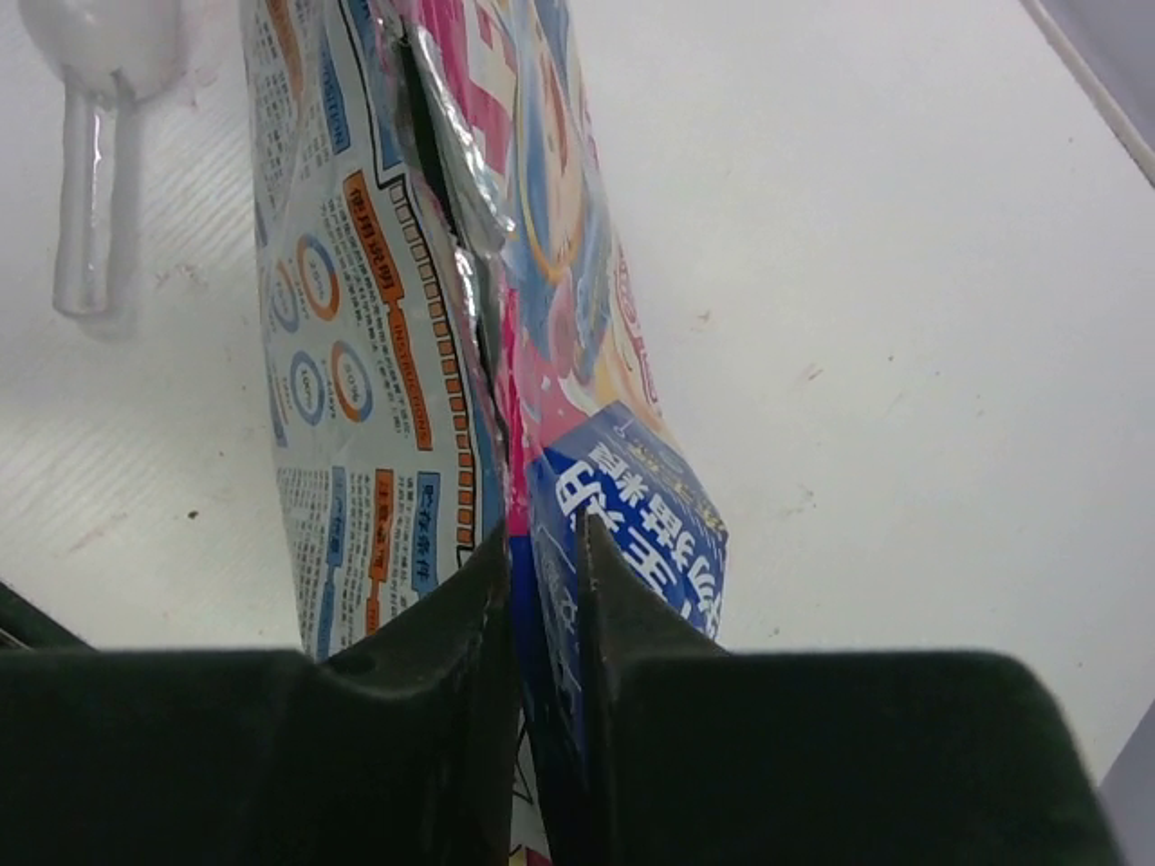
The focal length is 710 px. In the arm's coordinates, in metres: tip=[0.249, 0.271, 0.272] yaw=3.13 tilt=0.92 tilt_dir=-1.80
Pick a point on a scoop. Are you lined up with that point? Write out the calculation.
Scoop: at (114, 49)
Going straight down, the gripper lands at: (445, 481)
Offset right in the picture ≈ -0.155 m
Offset up in the picture ≈ 0.208 m
Picture right, in the arm's axes = (cos(yaw), sin(yaw)) = (cos(3.13), sin(3.13)) = (-1.000, 0.012)
Picture up, in the arm's axes = (-sin(yaw), cos(yaw)) = (-0.012, -1.000)
Move = offset right · picture right + offset up · picture up = -0.155 · (-1.000, 0.012) + 0.208 · (-0.012, -1.000) = (0.153, -0.210) m
New position = tip + move = (0.249, 0.271) + (0.153, -0.210) = (0.402, 0.061) m
Length of the move = √(0.153² + (-0.210)²) = 0.260 m
Lined up (within 0.02 m)? 0.260 ≥ 0.02, so no
